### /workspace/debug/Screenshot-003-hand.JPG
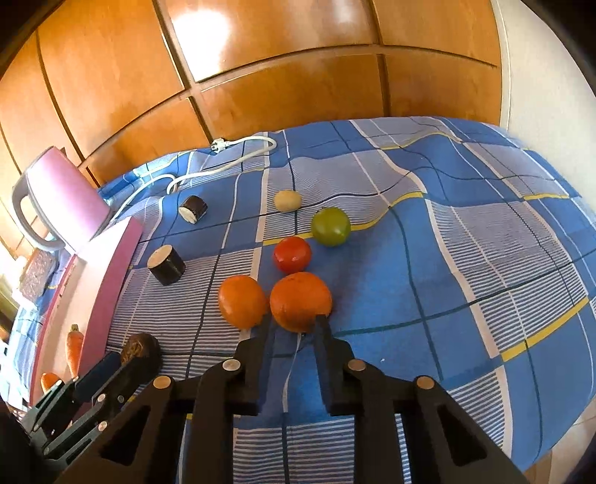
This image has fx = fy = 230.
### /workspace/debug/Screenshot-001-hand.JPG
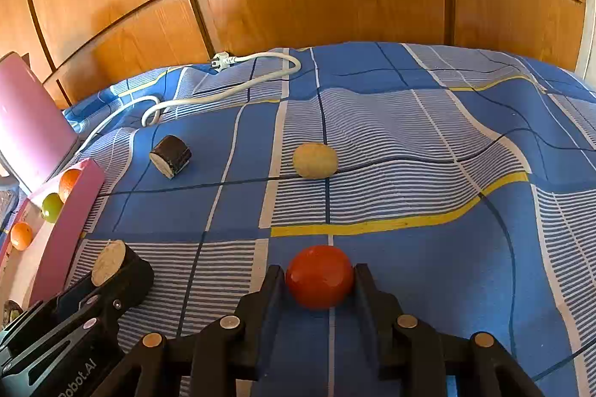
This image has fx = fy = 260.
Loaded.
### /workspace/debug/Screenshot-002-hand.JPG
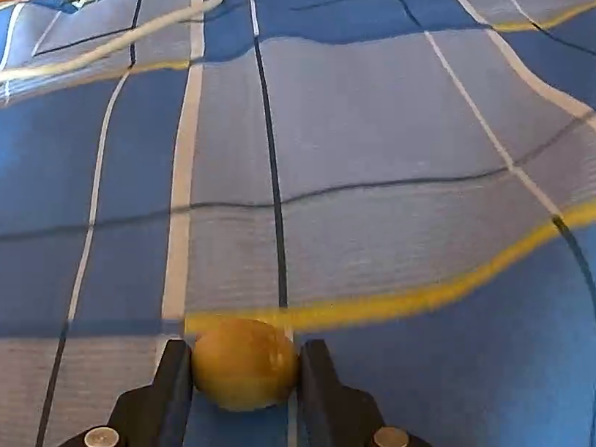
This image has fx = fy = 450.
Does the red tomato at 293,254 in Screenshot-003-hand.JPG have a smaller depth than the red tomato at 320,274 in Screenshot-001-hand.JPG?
nope
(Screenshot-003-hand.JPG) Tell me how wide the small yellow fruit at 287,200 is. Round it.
3cm
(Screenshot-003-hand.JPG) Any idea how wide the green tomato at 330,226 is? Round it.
3cm
